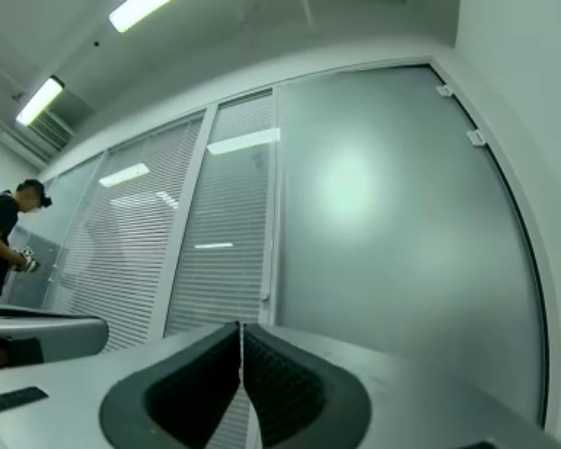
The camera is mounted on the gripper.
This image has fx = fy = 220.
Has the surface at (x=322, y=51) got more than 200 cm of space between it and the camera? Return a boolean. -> false
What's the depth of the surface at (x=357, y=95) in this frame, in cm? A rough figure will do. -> 101 cm
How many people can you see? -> I can see one person.
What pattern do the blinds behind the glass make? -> They make a pattern of thin horizontal stripes.
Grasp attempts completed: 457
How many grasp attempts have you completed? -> 457 grasp attempts
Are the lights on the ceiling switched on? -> Yes, the ceiling lights are on.
